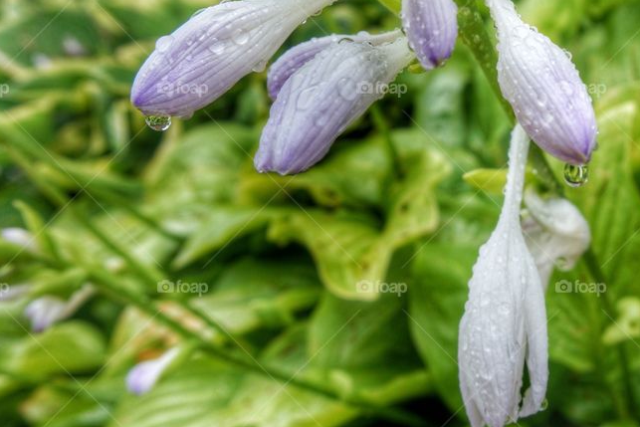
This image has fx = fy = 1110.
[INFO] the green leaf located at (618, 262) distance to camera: 40 centimeters
